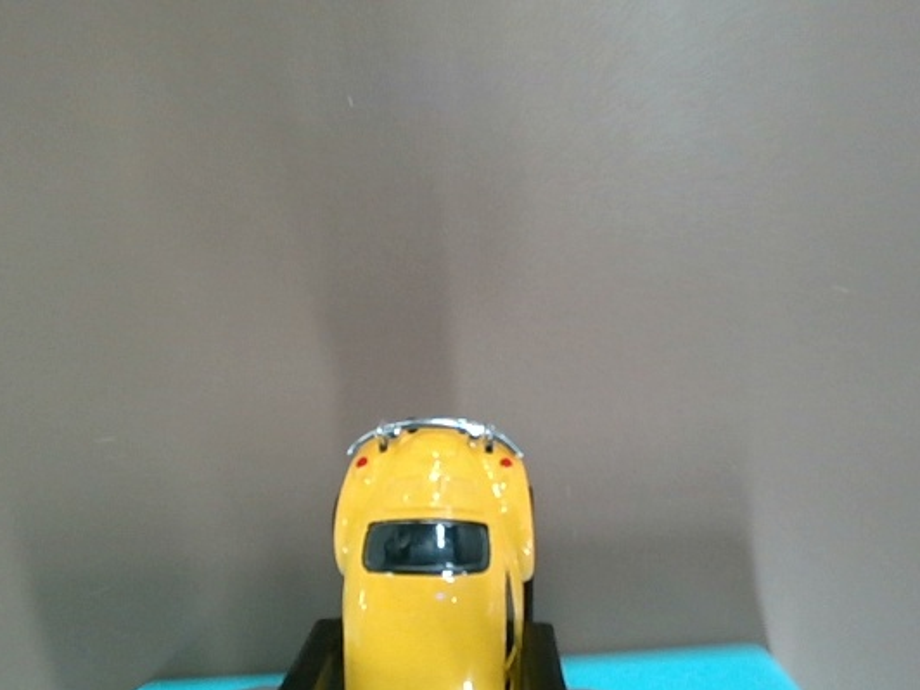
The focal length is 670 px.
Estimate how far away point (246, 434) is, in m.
0.294
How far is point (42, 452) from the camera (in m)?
0.302
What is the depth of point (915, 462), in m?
0.275
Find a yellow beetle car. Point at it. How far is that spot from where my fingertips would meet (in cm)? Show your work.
Where the fingertips would meet: pixel (437, 661), depth ≈ 16.4 cm
Yellow beetle car: pixel (433, 509), depth ≈ 14.2 cm
Forward = object depth − fingertip depth = 14.2 − 16.4 = -2.2 cm
Right of the fingertips ≈ 0.1 cm
Down from the fingertips ≈ -4.0 cm
Total distance = √(forward² + right² + down²) = √((-2.2)² + 0.1² + (-4.0)²) = 4.6 cm
